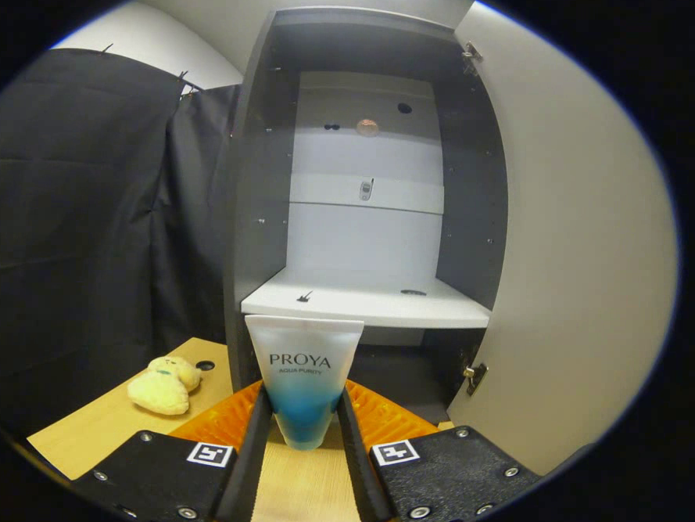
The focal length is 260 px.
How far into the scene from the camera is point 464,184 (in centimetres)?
16.6

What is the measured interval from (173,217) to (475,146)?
1.167ft

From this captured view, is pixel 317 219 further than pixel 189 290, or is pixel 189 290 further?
pixel 189 290

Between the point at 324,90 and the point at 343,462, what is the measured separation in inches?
13.56

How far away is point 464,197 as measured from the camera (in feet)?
0.55

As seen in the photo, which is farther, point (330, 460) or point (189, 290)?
point (189, 290)

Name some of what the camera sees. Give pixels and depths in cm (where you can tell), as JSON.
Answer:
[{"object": "grey cabinet", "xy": [259, 217]}, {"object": "wooden table", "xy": [301, 498]}, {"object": "yellow plush toy", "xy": [161, 387], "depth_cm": 12.9}]

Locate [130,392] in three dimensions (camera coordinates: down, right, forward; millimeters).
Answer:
(116, -161, 117)

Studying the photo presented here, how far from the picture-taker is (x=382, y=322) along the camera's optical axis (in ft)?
0.38

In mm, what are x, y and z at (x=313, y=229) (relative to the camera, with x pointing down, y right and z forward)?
(-29, -26, 202)

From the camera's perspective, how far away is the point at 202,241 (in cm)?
29.1

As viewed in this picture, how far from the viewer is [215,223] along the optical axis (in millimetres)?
291

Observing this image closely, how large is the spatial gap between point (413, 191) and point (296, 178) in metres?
0.10

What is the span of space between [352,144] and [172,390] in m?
0.26

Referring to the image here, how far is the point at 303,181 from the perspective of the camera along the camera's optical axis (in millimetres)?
196

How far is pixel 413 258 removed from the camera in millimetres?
207

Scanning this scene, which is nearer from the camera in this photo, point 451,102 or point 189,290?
point 451,102

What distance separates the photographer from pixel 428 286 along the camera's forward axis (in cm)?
18.0
